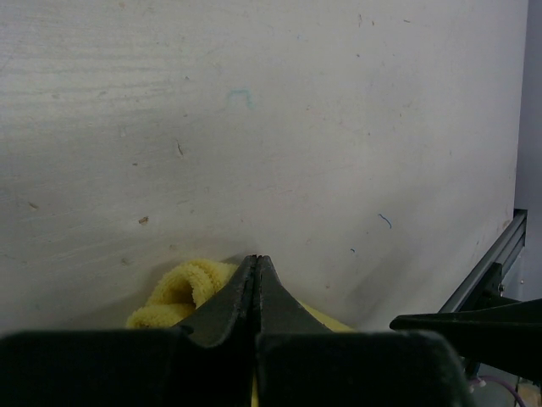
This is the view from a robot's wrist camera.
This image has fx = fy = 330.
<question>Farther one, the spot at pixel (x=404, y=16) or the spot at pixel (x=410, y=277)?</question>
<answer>The spot at pixel (x=410, y=277).</answer>
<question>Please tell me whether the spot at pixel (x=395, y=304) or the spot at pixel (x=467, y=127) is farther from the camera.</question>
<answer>The spot at pixel (x=467, y=127).</answer>
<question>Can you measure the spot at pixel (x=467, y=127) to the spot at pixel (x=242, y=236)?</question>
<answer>About 31.0 cm.</answer>
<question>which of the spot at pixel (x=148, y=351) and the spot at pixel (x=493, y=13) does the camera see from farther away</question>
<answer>The spot at pixel (x=493, y=13).</answer>
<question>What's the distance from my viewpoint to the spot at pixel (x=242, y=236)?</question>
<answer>About 15.1 cm.</answer>
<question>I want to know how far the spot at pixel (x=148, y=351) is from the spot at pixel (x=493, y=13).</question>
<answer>About 48.4 cm.</answer>
